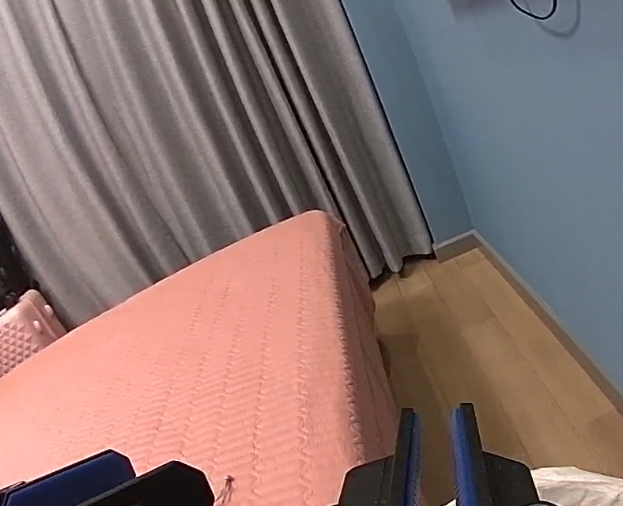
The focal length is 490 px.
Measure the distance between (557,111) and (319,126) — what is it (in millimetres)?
1102

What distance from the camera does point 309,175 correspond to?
1.797m

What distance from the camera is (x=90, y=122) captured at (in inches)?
67.77

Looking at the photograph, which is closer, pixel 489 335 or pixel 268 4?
pixel 489 335

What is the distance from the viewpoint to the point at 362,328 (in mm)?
909

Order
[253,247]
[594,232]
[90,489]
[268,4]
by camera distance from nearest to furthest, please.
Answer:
[90,489], [594,232], [253,247], [268,4]

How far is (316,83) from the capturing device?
5.518 ft

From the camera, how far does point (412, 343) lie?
1.530 meters

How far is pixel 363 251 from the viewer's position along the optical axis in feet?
6.269

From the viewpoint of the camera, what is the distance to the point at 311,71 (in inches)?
65.71

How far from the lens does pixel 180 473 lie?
0.106 metres

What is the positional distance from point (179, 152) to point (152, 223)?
0.969 feet

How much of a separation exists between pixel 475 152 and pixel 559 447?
2.876 feet

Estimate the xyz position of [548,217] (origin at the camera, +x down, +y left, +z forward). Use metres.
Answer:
(-0.086, -0.514, 0.988)

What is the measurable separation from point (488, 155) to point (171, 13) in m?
1.235

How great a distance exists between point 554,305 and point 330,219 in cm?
64.7

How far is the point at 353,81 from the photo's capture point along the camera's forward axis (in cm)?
169.8

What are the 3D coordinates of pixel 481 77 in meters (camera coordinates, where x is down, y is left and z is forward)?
(-0.420, -0.374, 1.047)

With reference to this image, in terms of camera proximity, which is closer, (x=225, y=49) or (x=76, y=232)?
(x=225, y=49)

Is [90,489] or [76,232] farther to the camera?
[76,232]

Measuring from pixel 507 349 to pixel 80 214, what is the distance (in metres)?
1.664

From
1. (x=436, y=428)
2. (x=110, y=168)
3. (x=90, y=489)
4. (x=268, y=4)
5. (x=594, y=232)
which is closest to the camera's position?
(x=90, y=489)

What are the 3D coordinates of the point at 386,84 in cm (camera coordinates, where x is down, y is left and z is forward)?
(-61.3, -24.6, 169.3)
